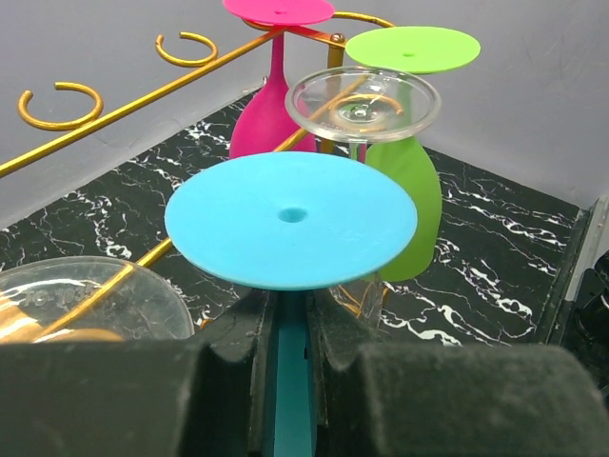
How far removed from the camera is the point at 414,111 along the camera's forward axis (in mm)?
166

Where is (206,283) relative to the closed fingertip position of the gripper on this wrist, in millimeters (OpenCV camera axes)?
(-120, 52, 355)

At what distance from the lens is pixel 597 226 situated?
1.931 feet

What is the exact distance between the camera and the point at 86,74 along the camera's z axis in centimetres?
59.4

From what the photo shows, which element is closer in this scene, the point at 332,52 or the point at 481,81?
the point at 332,52

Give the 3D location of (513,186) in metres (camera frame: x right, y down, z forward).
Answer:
(0.385, -0.080, 0.659)

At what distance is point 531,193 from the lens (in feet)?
2.12

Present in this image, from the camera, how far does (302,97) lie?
0.567 feet

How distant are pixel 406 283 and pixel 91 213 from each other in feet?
1.63

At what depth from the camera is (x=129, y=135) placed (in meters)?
0.70

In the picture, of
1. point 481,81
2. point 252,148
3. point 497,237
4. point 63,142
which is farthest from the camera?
point 481,81

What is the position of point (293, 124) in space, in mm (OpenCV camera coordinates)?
(-3, -82, 288)

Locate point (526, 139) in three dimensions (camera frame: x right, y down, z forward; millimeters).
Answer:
(400, -160, 644)

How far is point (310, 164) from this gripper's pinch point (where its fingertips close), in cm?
4.6

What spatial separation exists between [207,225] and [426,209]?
0.649ft

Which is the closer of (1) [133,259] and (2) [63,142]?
(2) [63,142]

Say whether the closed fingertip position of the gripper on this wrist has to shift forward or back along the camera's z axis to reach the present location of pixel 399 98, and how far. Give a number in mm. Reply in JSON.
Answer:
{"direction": "forward", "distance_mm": 24}

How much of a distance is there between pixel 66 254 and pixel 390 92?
0.53 metres

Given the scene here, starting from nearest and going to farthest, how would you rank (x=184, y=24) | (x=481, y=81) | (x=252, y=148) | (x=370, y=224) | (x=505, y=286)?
(x=370, y=224) < (x=252, y=148) < (x=505, y=286) < (x=481, y=81) < (x=184, y=24)

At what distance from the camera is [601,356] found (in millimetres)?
433

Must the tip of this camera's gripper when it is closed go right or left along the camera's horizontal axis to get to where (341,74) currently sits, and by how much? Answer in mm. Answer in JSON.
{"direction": "right", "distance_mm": 24}

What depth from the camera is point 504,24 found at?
1.875ft

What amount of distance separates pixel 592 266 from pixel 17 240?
84.6 centimetres

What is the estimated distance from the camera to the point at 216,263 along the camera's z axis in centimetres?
9.7

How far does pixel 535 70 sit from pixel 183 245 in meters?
0.68

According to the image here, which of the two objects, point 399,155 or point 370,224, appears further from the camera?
point 399,155

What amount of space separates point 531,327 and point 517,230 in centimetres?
17.6
